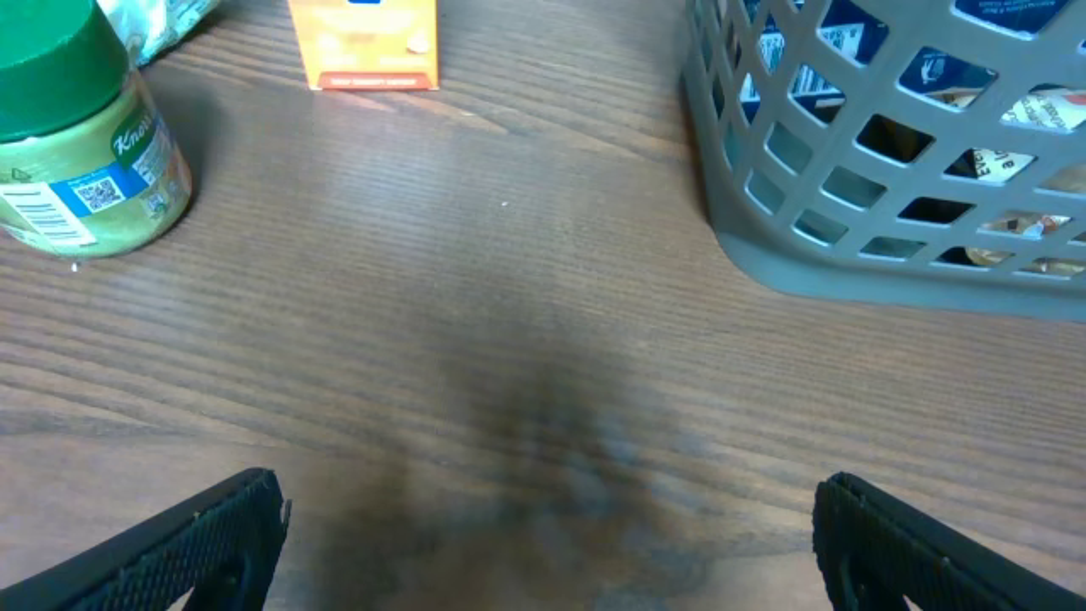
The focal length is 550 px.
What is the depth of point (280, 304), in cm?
21.7
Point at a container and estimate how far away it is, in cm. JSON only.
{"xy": [850, 219], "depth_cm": 22.0}
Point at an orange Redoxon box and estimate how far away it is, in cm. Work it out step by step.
Pixel: (367, 39)
Opposite edges: (299, 44), (436, 44)
Size in the image = 436 - 299 = 137 px
Real size ≈ 6.6 cm
Distance = focal length · real size / size in the image = 550 · 6.6 / 137 = 26.5 cm
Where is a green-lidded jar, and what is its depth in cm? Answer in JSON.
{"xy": [95, 184], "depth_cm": 19.1}
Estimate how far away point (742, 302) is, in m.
0.251
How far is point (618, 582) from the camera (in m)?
0.180
